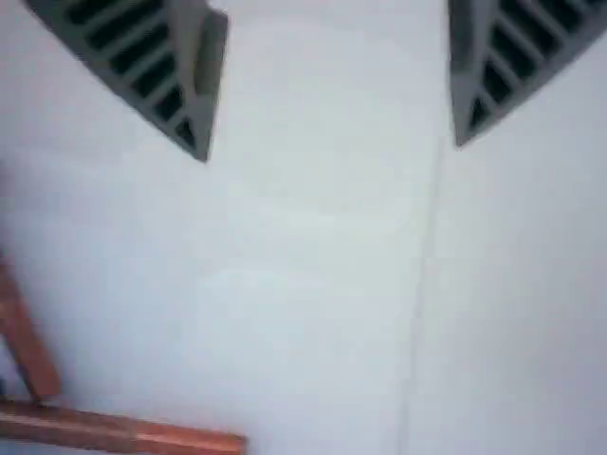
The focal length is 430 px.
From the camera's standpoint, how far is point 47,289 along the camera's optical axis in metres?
0.246

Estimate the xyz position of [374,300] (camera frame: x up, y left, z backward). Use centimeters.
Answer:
(-4.4, -4.5, -24.1)

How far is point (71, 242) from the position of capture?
245 mm

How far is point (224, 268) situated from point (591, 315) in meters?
0.205

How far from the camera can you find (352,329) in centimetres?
24.2

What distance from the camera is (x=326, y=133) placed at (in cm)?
24.2

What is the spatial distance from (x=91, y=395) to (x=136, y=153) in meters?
0.140

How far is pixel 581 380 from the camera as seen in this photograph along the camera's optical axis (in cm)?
23.9

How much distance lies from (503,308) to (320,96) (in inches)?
6.13

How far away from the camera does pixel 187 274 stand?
0.243 meters

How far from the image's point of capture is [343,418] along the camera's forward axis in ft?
0.794

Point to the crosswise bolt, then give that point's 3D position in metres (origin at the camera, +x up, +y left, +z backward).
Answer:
(124, 435), at (-0.117, 0.092, -0.237)

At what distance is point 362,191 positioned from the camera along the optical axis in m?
0.242

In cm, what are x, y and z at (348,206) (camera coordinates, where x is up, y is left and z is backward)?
(0.9, -3.1, -24.2)

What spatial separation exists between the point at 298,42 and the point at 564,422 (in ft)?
0.850
